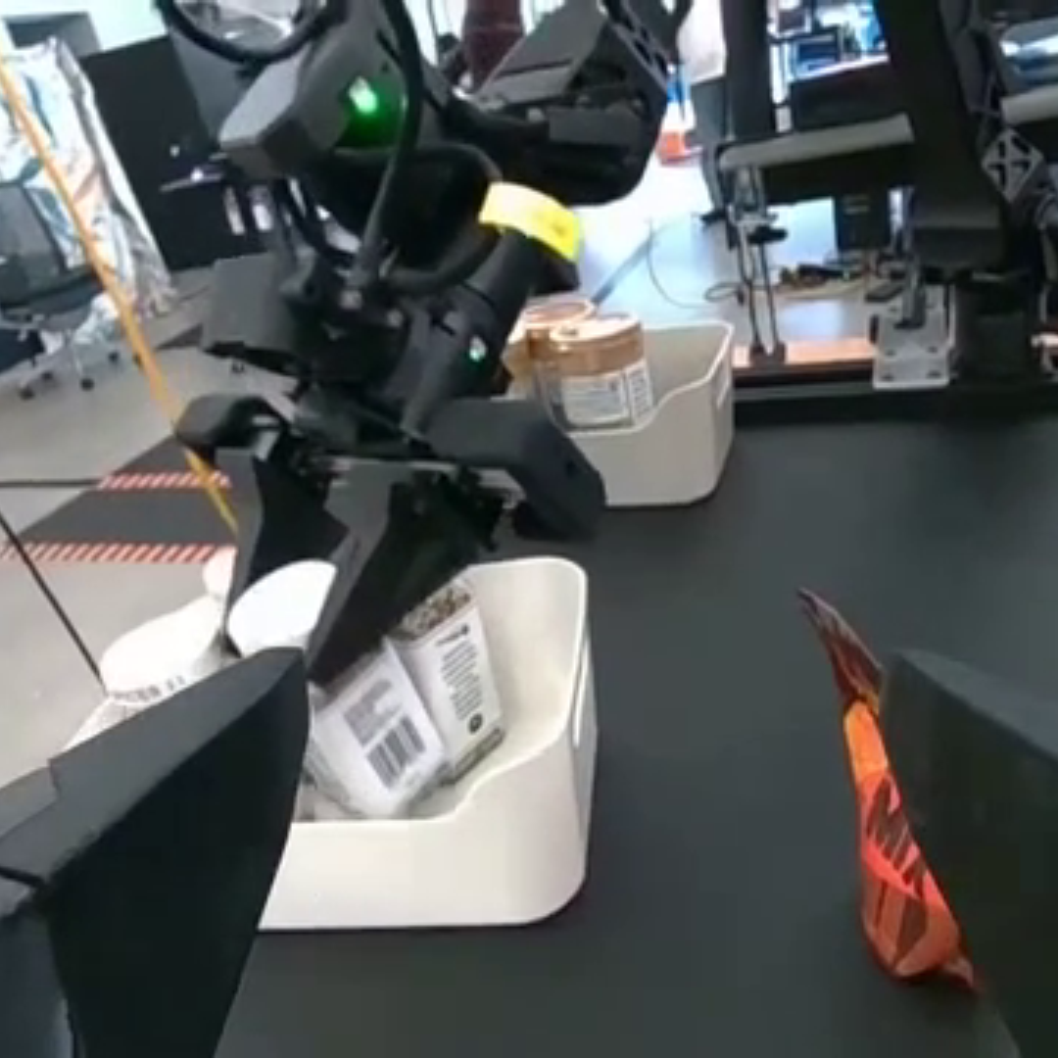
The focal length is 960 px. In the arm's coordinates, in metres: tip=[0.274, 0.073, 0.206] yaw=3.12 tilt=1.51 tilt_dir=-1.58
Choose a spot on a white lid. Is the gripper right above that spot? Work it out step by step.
White lid: at (277, 606)
Where the gripper would land: below the image
Offset right in the image ≈ -0.109 m
Offset up in the image ≈ 0.204 m
Image right, in the arm's axes = (cos(yaw), sin(yaw)) = (cos(3.12), sin(3.12)) = (-1.000, 0.022)
Image up, in the arm's axes = (-sin(yaw), cos(yaw)) = (-0.022, -1.000)
Move = offset right × image right + offset up × image up = -0.109 × (-1.000, 0.022) + 0.204 × (-0.022, -1.000) = (0.105, -0.206) m
New position = tip + move = (0.274, 0.073) + (0.105, -0.206) = (0.379, -0.133) m
Length of the move = √(0.105² + (-0.206)²) = 0.231 m
Lined up (within 0.02 m)? 0.231 ≥ 0.02, so no
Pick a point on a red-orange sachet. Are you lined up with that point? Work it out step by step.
Red-orange sachet: at (909, 927)
Where the gripper would land: below the image
Offset right in the image ≈ 0.074 m
Offset up in the image ≈ 0.125 m
Image right, in the arm's axes = (cos(yaw), sin(yaw)) = (cos(3.12), sin(3.12)) = (-1.000, 0.022)
Image up, in the arm's axes = (-sin(yaw), cos(yaw)) = (-0.022, -1.000)
Move = offset right × image right + offset up × image up = 0.074 × (-1.000, 0.022) + 0.125 × (-0.022, -1.000) = (-0.077, -0.123) m
New position = tip + move = (0.274, 0.073) + (-0.077, -0.123) = (0.197, -0.050) m
Length of the move = √((-0.077)² + (-0.123)²) = 0.145 m
Lined up (within 0.02 m)? 0.145 ≥ 0.02, so no
